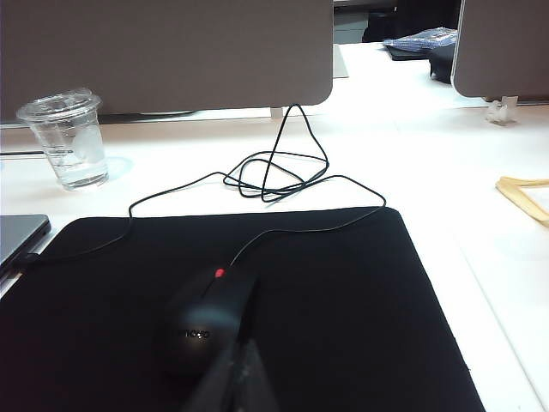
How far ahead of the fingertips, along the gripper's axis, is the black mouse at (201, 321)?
approx. 11.7 centimeters
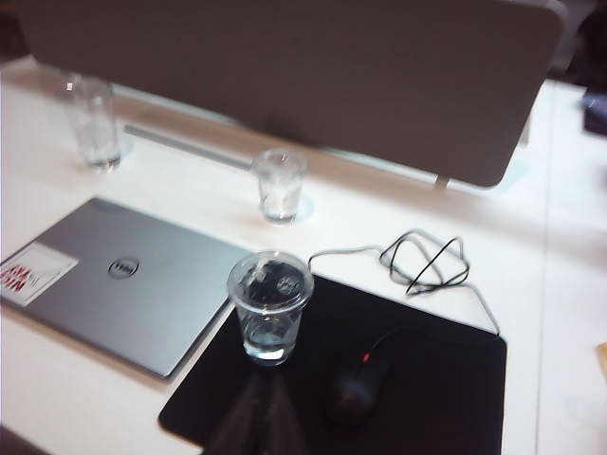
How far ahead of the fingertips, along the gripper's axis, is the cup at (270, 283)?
approx. 31.4 centimeters
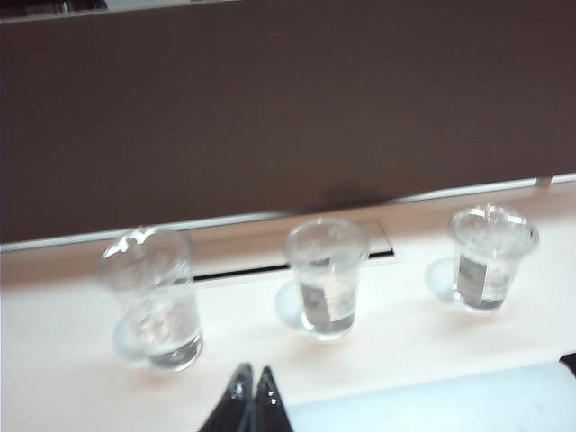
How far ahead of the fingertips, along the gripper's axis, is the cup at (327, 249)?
approx. 32.3 centimeters
